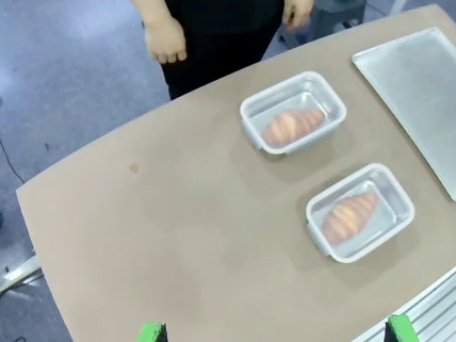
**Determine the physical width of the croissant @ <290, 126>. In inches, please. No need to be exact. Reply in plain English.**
The estimated width of the croissant @ <290, 126> is 2 inches.

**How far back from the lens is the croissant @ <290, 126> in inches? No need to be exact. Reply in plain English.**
The distance between the lens and the croissant @ <290, 126> is 29 inches.

